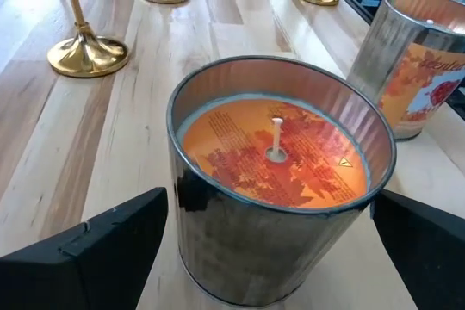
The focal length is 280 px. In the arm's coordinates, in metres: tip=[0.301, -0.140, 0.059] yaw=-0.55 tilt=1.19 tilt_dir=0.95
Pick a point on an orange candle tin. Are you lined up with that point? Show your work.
Orange candle tin: at (277, 172)
Where the gripper would land if lowered straight down: (270, 206)
Gap right in the image ≈ -0.002 m
Gap up in the image ≈ 0.003 m
Image right, in the arm's axes = (cos(yaw), sin(yaw)) = (cos(-0.55), sin(-0.55)) = (0.853, -0.523)
Image up, in the arm's axes = (-sin(yaw), cos(yaw)) = (0.523, 0.853)
Move = gap right × image right + gap up × image up = -0.002 × (0.853, -0.523) + 0.003 × (0.523, 0.853) = (0.000, 0.004) m
Target = tip + move = (0.301, -0.140) + (0.000, 0.004) = (0.301, -0.136) m
Length of the move = √(0.000² + 0.004²) = 0.004 m
Lined up (within 0.02 m)? 0.004 < 0.02, so yes
